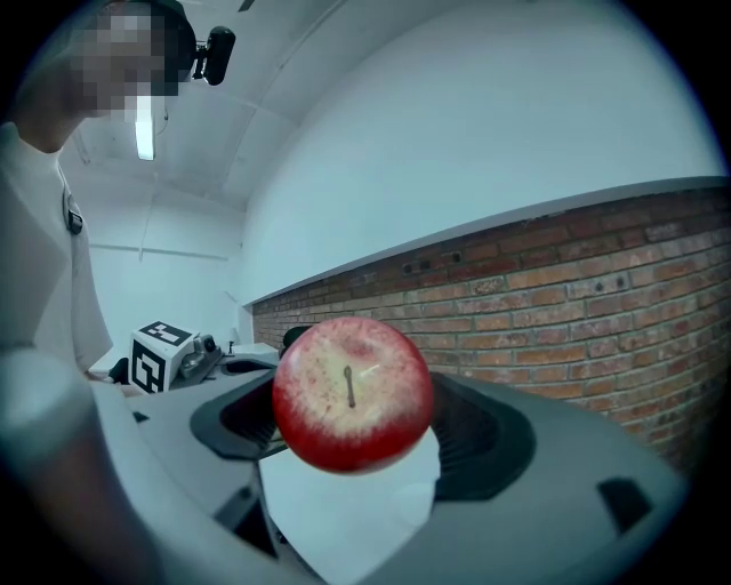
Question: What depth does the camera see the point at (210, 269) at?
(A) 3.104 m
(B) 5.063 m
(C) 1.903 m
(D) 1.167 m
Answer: C

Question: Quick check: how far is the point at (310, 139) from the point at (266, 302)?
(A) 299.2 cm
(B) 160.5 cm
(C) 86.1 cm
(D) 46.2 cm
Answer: B

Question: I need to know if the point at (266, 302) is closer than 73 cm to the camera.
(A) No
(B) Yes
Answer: A

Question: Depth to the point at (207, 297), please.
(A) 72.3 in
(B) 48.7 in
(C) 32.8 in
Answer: A

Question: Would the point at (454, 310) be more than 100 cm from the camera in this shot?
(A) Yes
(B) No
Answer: B

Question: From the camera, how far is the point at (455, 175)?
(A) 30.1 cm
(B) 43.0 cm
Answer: B

